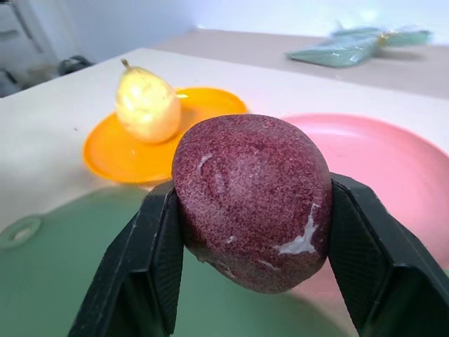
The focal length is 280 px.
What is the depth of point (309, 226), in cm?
7.5
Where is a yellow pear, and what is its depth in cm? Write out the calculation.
Pixel: (147, 102)
Edge pixels: (115, 97), (180, 107)
Apparent size = sqrt((180 - 115)**2 + (107 - 97)**2) = 66 px
Real size ~ 6.9 cm
Depth = focal length * real size / apparent size = 280 * 6.9 / 66 = 29.3 cm
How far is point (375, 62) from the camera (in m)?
0.439
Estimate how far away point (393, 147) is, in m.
0.249
